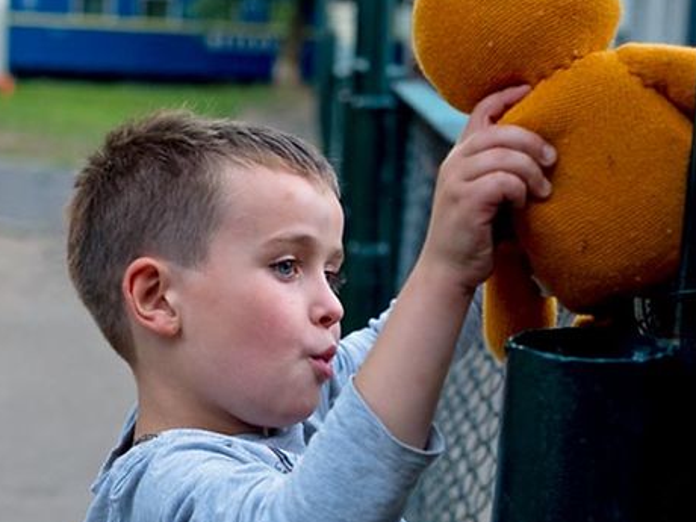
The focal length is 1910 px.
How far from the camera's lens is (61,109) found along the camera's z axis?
106 feet

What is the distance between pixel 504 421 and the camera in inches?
58.0

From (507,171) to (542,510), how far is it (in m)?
0.26

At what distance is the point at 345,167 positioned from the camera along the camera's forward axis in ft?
19.6

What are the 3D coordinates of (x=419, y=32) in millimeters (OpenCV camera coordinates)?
(60, -193, 1617)

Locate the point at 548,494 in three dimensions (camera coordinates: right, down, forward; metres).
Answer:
(0.15, 0.17, 1.43)

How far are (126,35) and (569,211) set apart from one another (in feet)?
139

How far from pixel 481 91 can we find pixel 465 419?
80.7 inches

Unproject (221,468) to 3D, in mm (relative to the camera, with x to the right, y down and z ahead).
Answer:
(-112, 185, 1695)

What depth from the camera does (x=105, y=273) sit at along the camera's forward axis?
6.19ft

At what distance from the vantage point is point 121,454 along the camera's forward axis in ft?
6.33

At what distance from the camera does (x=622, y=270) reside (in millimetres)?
1486

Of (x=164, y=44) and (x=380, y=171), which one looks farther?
(x=164, y=44)

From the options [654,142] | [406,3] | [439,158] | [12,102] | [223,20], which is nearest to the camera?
[654,142]

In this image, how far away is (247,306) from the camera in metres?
1.77

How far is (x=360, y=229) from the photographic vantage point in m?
5.51

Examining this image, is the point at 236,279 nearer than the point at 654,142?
No

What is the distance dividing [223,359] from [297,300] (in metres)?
0.09

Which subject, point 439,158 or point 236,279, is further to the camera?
point 439,158

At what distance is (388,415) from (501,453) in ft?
0.30

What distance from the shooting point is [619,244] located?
4.83 feet

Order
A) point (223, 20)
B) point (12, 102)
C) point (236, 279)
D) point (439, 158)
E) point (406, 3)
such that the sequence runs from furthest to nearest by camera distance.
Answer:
point (223, 20) > point (12, 102) > point (406, 3) > point (439, 158) > point (236, 279)

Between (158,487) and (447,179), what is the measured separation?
16.4 inches
